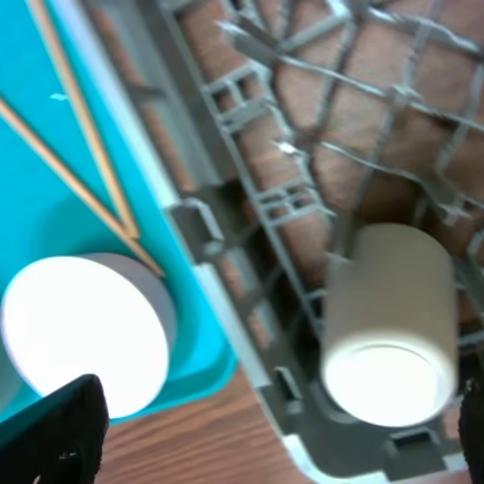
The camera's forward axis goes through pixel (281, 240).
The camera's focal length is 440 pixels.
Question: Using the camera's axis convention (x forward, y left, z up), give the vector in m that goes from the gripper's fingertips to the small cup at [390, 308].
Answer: (0.093, -0.047, 0.005)

